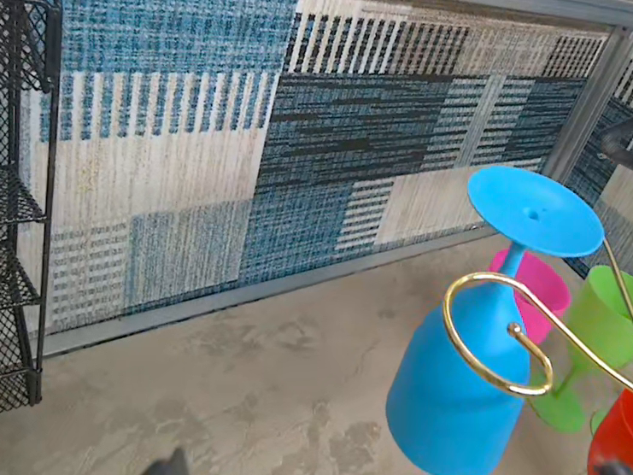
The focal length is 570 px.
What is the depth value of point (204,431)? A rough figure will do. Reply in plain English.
It's roughly 557 mm from the lens.
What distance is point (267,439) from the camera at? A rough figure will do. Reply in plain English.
Roughly 565 mm.
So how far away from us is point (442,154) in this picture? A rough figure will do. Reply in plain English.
I'd estimate 781 mm.
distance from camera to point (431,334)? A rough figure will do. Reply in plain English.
Roughly 352 mm.
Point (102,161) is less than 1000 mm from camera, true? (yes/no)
Yes
